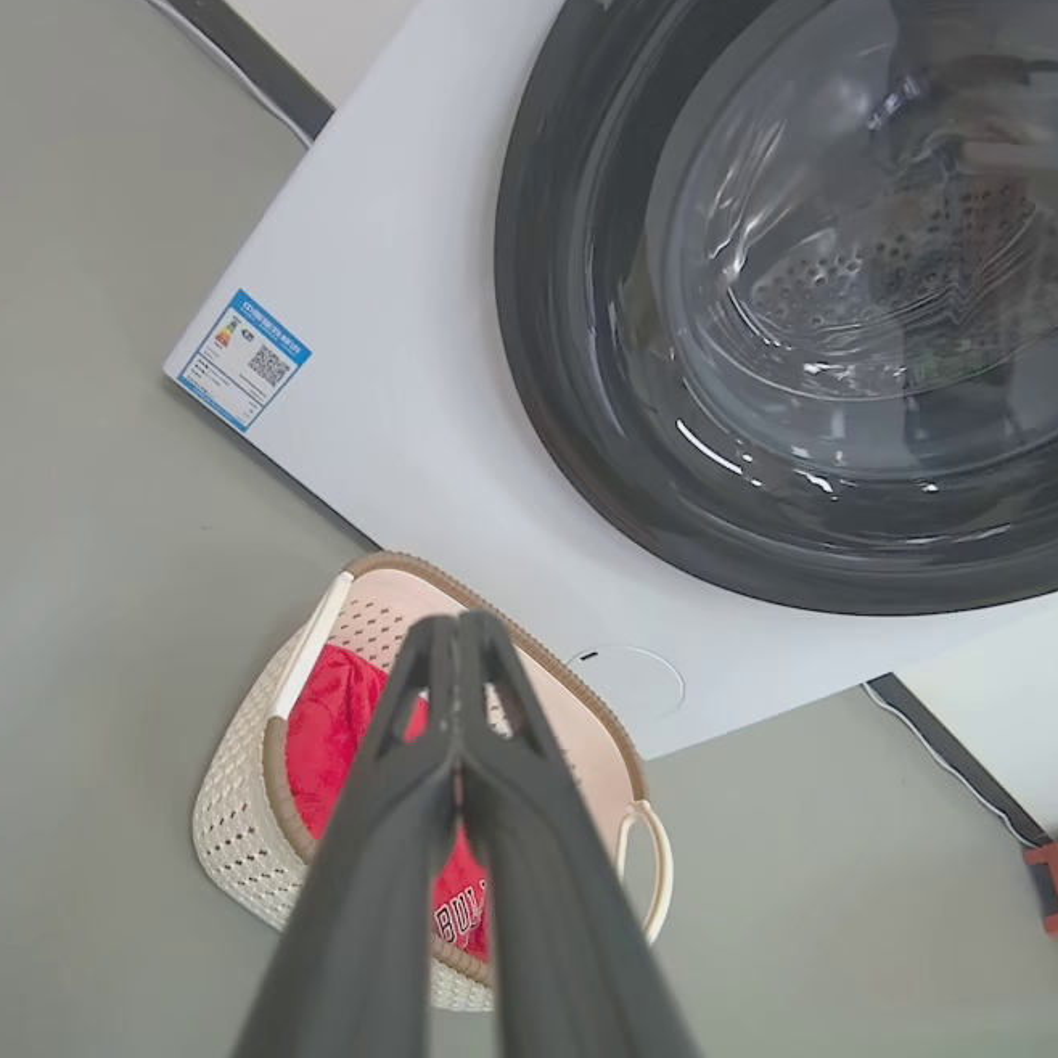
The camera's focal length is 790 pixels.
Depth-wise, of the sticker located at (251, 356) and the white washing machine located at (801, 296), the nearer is the white washing machine.
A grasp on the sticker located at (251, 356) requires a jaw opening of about 7.0 cm.
